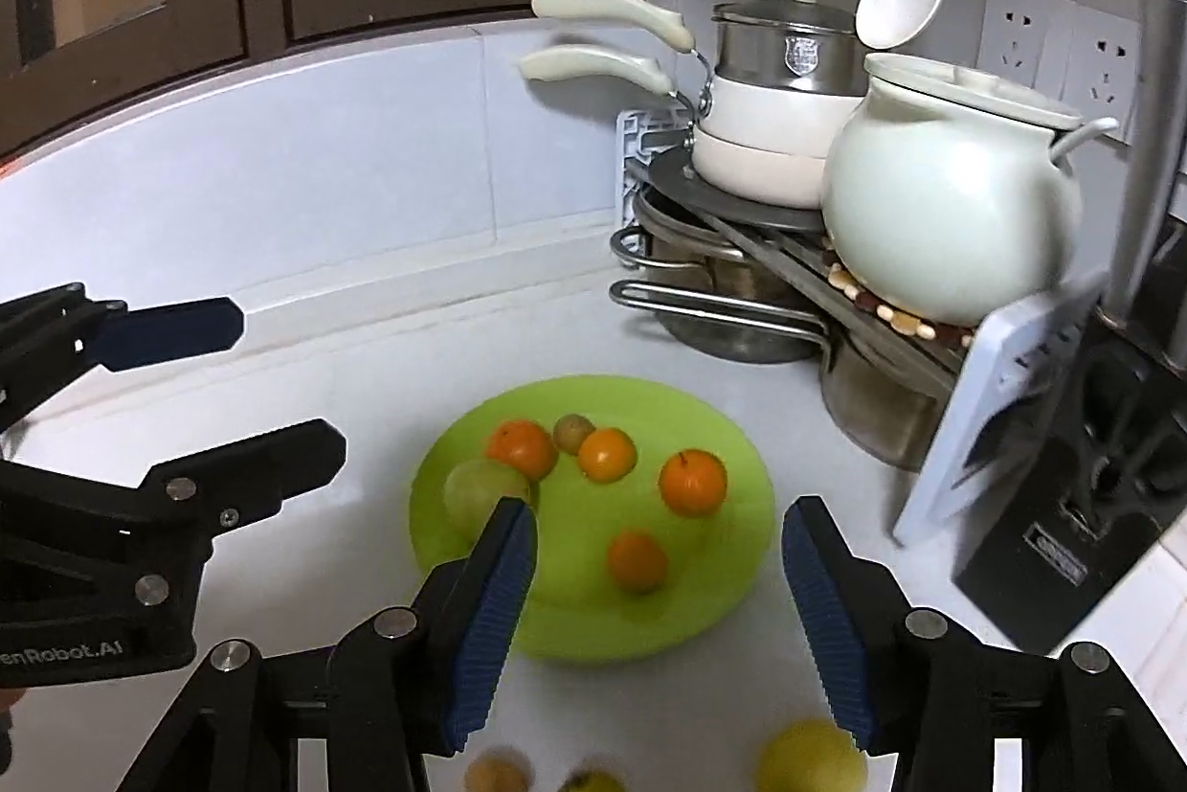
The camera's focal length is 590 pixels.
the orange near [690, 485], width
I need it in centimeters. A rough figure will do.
4

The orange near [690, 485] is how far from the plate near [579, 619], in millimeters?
100

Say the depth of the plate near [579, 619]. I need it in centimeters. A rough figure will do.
28

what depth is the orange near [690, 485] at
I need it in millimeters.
332

